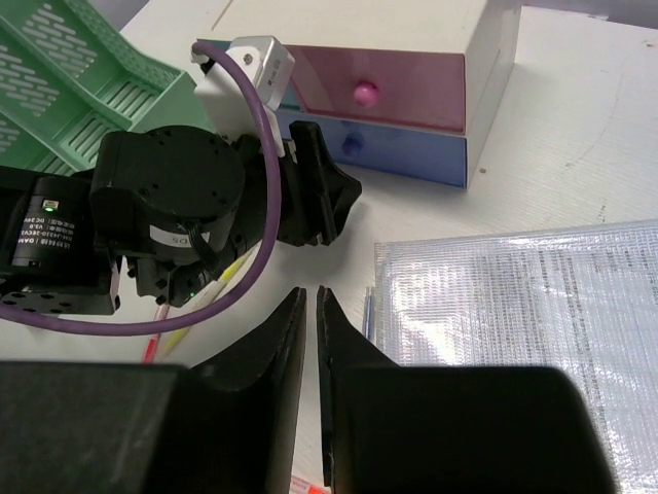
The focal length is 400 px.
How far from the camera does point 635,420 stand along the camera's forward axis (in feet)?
0.886

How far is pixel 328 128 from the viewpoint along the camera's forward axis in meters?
0.384

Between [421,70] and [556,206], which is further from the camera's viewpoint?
[556,206]

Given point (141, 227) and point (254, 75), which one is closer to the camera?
point (141, 227)

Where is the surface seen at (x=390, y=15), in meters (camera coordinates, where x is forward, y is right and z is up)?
(0.282, 0.043, 0.167)

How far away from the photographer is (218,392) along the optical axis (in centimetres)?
4.3

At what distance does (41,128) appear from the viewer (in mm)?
589

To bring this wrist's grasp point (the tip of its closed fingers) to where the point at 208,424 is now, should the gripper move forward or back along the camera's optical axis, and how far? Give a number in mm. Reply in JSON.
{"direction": "back", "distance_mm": 103}

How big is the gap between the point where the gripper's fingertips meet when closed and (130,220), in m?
0.114

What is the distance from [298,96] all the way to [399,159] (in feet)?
0.360

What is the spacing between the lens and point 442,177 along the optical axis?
38.2cm

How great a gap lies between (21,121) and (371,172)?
19.58 inches

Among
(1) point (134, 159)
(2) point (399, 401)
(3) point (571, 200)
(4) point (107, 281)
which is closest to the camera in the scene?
(2) point (399, 401)

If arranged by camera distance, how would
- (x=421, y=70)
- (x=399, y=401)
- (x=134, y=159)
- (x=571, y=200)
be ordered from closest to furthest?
(x=399, y=401) → (x=134, y=159) → (x=421, y=70) → (x=571, y=200)

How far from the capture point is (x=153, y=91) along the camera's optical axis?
1.974 feet

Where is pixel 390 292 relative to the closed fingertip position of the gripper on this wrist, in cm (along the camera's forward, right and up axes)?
(21.2, 6.1, -1.9)

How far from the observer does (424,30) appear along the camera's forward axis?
266 millimetres

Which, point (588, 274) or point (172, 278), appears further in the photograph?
point (588, 274)

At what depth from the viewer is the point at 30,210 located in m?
0.203

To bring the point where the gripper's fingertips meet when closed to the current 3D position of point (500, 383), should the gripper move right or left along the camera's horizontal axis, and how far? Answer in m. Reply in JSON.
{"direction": "right", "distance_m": 0.021}

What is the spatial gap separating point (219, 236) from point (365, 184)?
0.235 m

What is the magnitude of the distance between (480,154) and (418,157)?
72mm

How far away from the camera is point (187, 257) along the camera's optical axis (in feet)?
0.731

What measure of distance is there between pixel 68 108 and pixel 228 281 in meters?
0.424

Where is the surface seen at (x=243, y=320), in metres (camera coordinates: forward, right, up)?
(0.398, -0.085, -0.067)

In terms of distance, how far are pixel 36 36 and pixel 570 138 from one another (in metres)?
0.669

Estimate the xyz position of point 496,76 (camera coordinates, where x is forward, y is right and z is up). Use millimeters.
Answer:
(358, 149, 158)
